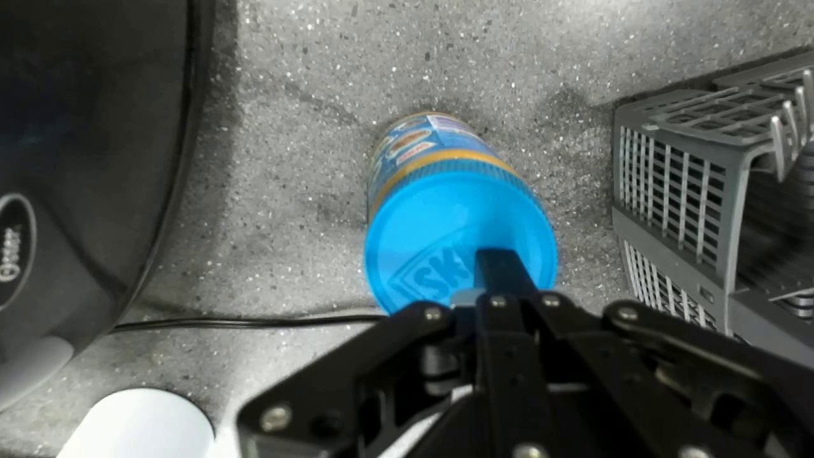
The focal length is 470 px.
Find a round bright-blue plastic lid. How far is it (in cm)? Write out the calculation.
Position in the image: (453, 212)
Edges: (364, 249), (546, 218)
Size in the image = √((546 − 364)² + (249 − 218)²) = 185 px
Real size ≈ 6.6 cm
Depth = focal length × real size / size in the image = 470 × 6.6 / 185 = 16.8 cm
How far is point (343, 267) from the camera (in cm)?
31.6
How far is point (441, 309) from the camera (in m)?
0.122
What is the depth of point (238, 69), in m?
0.260
